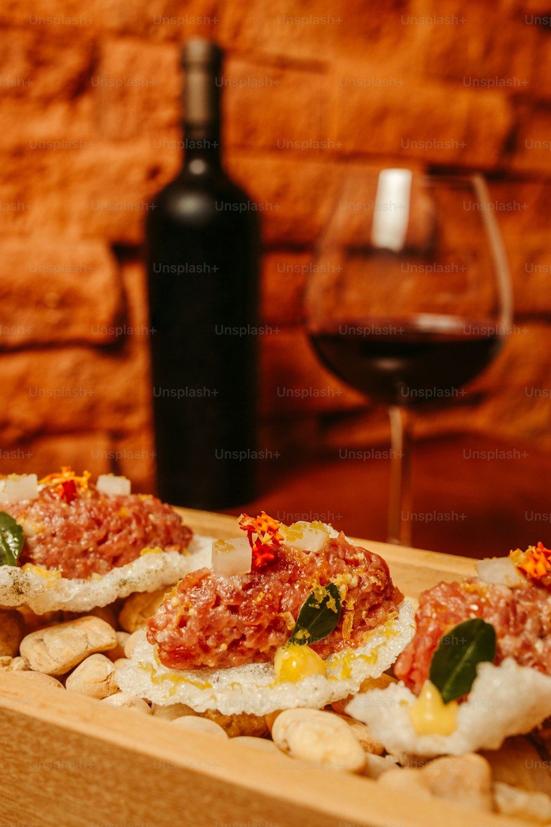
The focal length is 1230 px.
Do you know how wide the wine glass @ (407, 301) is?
0.104 metres
